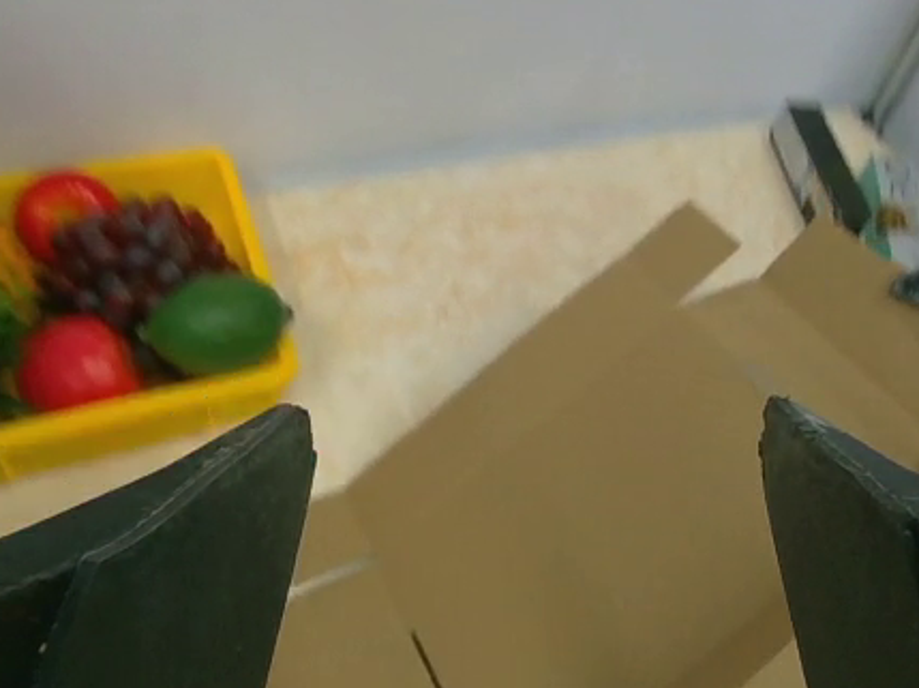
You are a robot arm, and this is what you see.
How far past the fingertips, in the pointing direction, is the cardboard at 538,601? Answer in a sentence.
The cardboard at 538,601 lies ahead of the gripper tips, along the gripper axis, by 4.1in.
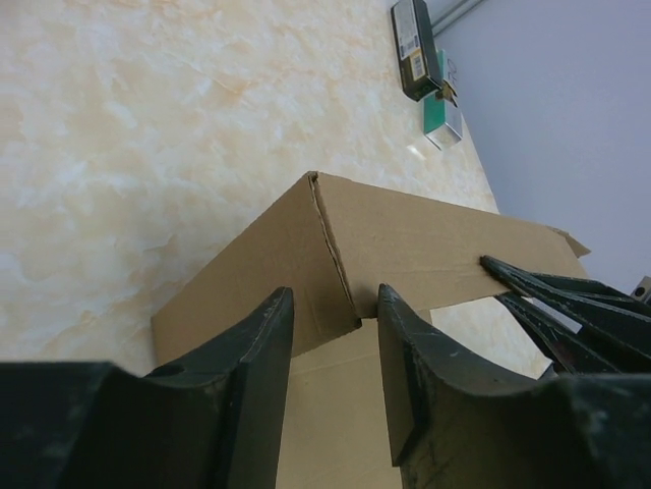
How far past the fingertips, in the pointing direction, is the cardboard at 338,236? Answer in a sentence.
The cardboard at 338,236 lies ahead of the gripper tips, along the gripper axis, by 0.7in.
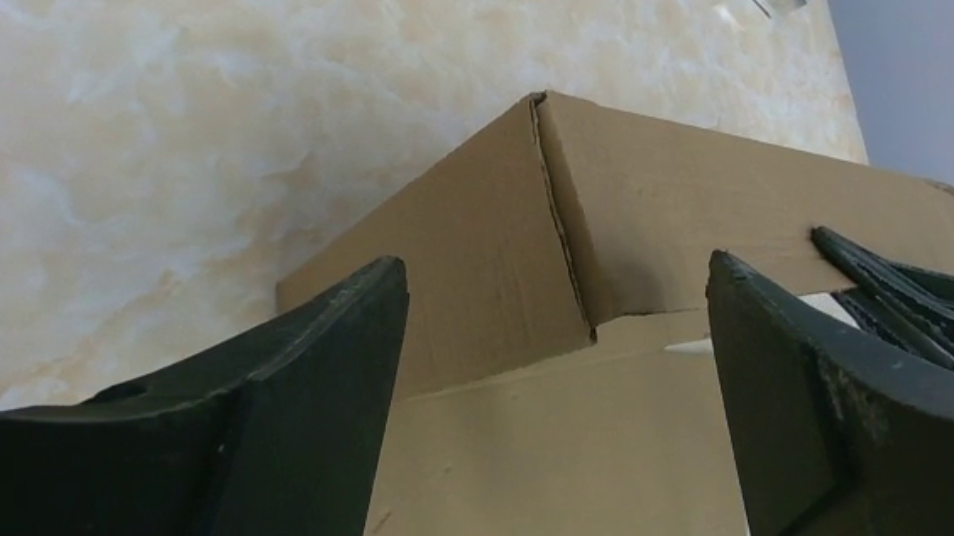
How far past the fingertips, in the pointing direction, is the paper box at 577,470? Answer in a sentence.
The paper box at 577,470 lies ahead of the gripper tips, along the gripper axis, by 1.4in.
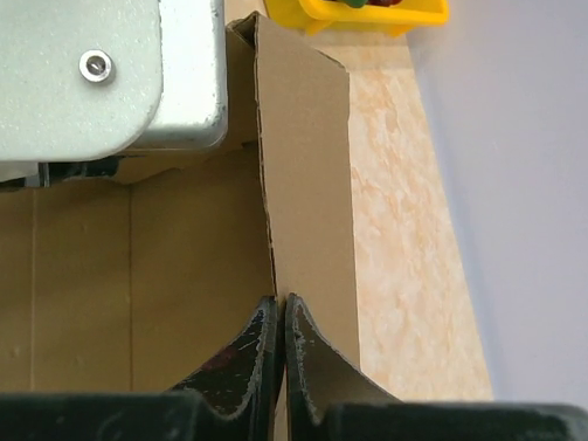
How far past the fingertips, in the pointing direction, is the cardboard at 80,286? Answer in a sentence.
The cardboard at 80,286 lies ahead of the gripper tips, along the gripper axis, by 3.0in.
